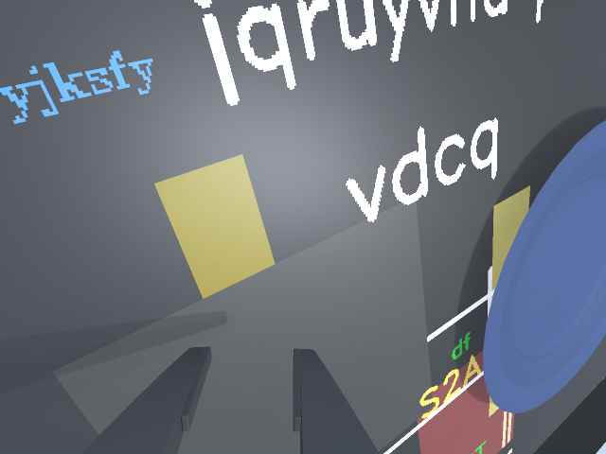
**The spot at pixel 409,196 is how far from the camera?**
15.2 cm

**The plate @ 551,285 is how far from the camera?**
24.0 cm

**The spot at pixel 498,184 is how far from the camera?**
18.3 cm

